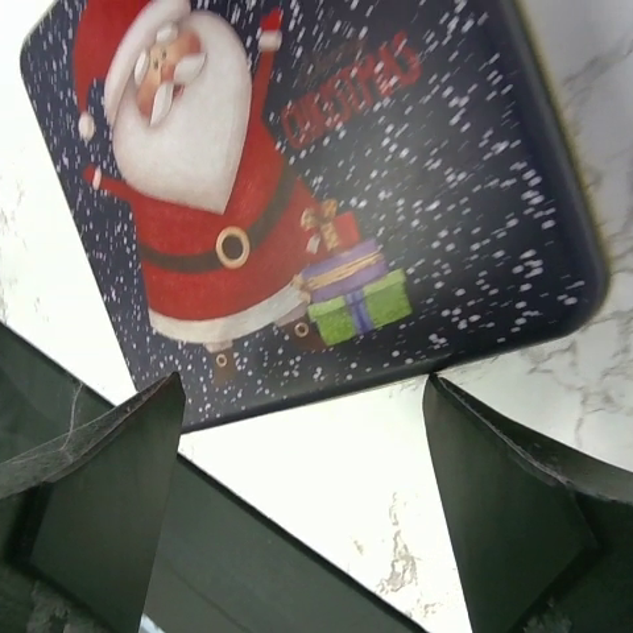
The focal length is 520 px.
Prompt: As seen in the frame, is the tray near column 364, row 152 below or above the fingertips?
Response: above

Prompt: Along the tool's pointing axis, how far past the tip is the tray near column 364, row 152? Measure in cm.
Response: about 3.9 cm

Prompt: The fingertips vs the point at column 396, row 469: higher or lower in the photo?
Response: higher

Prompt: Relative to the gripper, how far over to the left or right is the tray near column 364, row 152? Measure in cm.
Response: right by 1.7 cm

